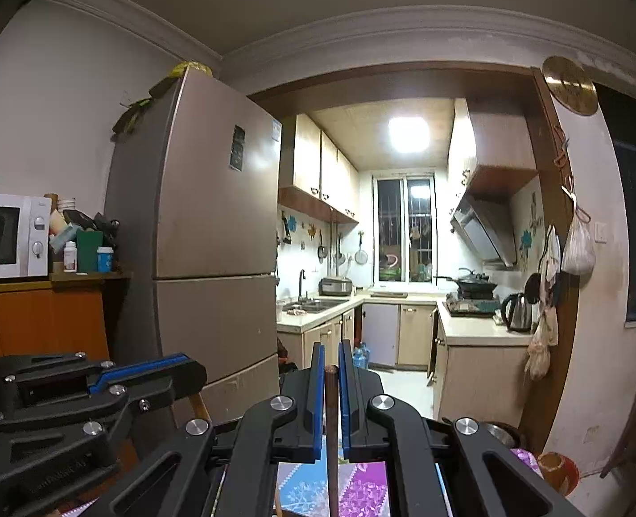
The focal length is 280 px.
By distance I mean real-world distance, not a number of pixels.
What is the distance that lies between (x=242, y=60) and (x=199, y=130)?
3.818 feet

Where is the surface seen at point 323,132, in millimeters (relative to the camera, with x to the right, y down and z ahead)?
(37, -1117, 2257)

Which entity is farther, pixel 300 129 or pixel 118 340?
pixel 300 129

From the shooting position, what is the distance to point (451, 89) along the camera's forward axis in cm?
112.6

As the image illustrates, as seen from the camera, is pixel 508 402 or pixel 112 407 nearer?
pixel 112 407

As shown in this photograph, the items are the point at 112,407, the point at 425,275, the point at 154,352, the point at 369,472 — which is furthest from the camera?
the point at 425,275

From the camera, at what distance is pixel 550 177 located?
2.968ft

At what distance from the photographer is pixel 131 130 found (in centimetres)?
85.4

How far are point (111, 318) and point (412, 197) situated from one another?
3.25 meters

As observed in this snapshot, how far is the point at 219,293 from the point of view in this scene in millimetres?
854

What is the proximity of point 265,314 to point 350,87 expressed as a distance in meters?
1.20

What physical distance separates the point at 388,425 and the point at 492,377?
145.3cm

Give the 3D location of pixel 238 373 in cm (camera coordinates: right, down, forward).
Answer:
(-29.2, 41.2, 90.9)

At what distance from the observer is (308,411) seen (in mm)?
77

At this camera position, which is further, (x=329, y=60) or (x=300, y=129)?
(x=300, y=129)

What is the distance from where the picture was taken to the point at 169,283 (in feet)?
2.26

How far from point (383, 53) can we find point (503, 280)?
176.2cm

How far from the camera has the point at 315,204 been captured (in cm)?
232.8

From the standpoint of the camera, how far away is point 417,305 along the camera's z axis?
2.62 m

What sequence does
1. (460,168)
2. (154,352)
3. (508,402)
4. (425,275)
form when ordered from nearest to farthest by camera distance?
(154,352)
(508,402)
(460,168)
(425,275)

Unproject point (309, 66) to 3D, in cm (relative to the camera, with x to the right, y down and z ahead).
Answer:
(-5.9, -106.8, 125.5)

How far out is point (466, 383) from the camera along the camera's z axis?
115.6cm

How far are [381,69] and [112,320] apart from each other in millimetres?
1635
